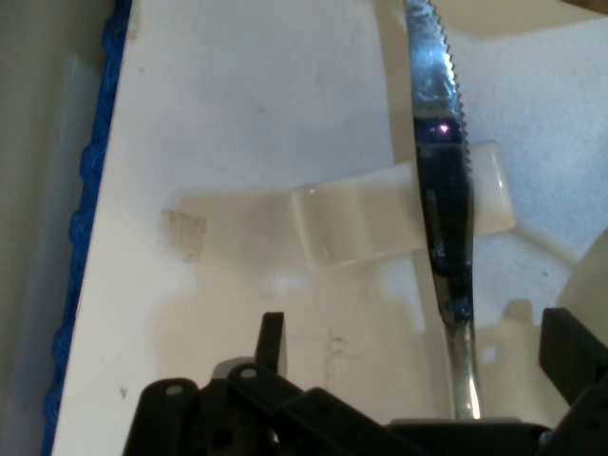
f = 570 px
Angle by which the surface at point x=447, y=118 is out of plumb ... 87 deg
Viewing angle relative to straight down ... 10 deg
